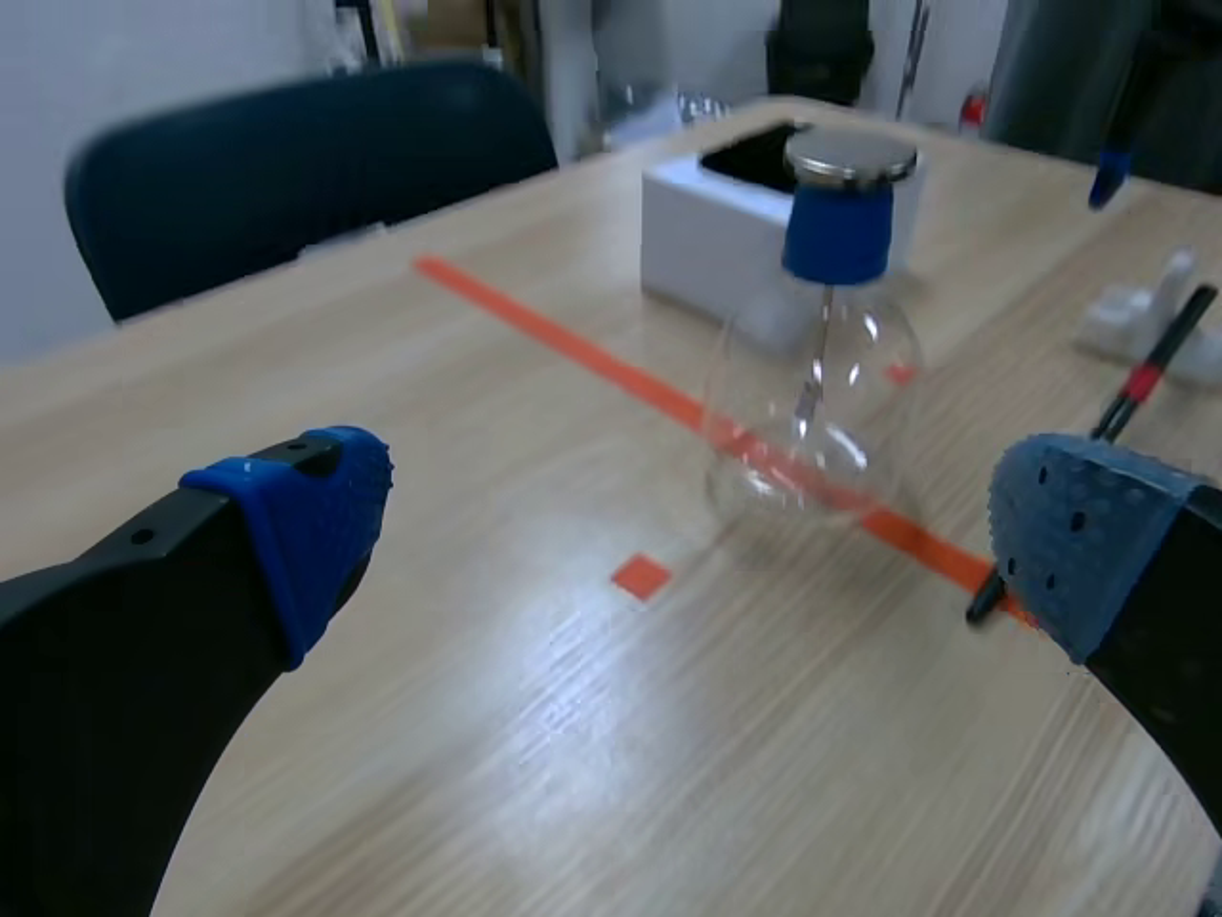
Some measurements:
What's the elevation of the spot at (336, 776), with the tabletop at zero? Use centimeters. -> 0.0 cm
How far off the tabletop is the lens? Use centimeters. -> 23.9 cm
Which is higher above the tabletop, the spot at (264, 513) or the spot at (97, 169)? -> the spot at (264, 513)
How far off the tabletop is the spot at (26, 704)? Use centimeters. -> 18.9 cm
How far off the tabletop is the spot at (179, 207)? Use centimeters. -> 2.4 cm
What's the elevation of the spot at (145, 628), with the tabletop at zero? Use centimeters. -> 18.3 cm
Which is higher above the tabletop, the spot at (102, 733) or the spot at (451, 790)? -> the spot at (102, 733)
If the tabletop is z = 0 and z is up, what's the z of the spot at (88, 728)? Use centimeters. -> 18.2 cm
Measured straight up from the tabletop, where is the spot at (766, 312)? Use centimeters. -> 8.7 cm
